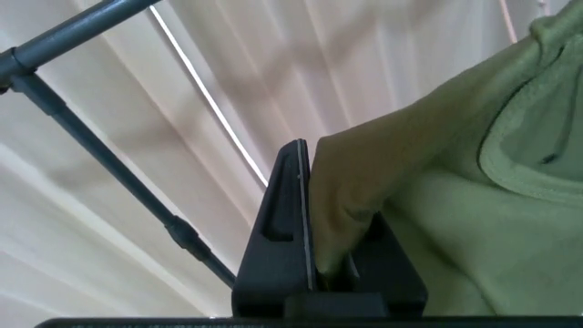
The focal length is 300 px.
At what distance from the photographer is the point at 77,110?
517 mm

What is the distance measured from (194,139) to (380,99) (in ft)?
1.338

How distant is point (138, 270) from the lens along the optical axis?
0.785m

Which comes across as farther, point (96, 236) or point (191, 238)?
point (96, 236)

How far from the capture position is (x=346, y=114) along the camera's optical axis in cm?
66.0

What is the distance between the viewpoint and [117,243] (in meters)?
0.718

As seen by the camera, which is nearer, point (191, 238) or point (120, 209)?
point (191, 238)

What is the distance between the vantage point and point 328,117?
653 mm

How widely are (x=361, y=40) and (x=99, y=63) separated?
18.14 inches

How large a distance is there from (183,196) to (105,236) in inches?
8.32

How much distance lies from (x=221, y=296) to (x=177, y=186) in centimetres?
49.7

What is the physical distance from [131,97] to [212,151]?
0.603 ft

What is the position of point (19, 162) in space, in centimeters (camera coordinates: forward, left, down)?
(54.5, 50.4, 0.0)

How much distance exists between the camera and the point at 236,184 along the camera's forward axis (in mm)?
701

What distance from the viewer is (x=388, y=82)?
24.93 inches

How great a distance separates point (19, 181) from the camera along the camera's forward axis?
56.2 centimetres

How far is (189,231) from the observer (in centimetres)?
45.9

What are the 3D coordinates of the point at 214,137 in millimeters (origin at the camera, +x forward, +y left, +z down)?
(609, 155, -53)

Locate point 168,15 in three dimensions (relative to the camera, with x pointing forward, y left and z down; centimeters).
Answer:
(46.8, 19.4, -23.3)

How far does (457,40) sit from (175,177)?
663mm
